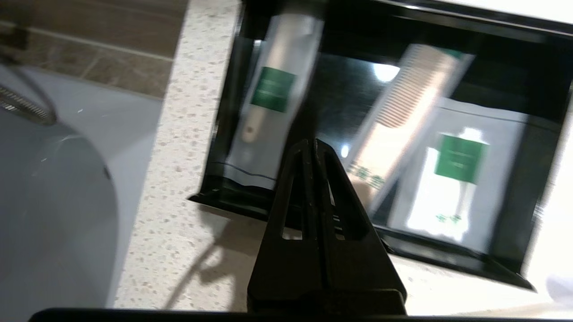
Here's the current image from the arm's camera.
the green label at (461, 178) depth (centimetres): 19.8
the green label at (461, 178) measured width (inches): 1.1
